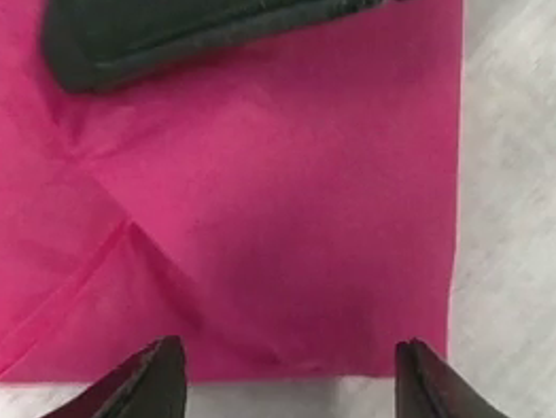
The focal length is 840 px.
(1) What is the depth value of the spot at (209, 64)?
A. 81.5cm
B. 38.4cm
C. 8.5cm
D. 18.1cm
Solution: D.
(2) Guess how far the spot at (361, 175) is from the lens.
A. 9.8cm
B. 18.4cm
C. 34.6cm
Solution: B.
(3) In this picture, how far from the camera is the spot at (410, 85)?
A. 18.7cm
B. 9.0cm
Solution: A.
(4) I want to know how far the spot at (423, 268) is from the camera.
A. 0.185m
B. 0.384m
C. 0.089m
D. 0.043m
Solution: A.
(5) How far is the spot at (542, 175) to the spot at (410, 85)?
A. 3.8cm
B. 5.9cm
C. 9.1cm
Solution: A.
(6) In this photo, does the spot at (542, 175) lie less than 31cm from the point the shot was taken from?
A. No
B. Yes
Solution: B.
